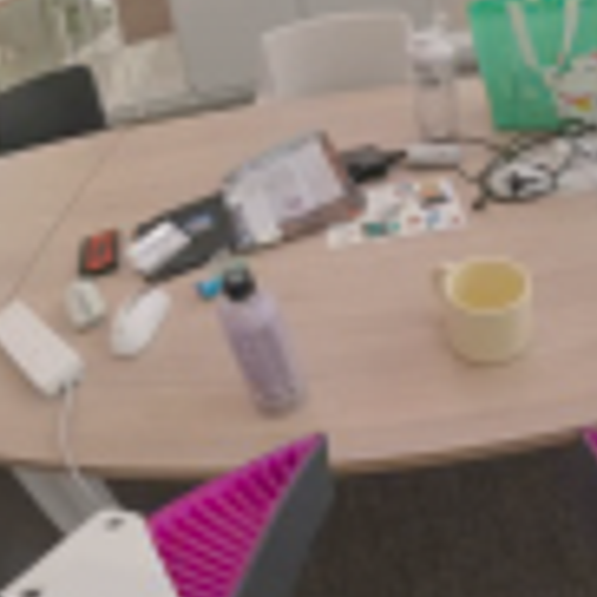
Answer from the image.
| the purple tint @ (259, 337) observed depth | 556 millimetres. |
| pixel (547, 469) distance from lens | 1531 millimetres. |
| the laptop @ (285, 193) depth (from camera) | 967 millimetres. |
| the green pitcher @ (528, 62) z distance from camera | 914 millimetres. |
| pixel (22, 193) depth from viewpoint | 1285 millimetres. |
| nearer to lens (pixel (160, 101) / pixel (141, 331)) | Pixel (141, 331). |
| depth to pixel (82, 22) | 3316 millimetres. |
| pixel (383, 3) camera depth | 2978 millimetres. |
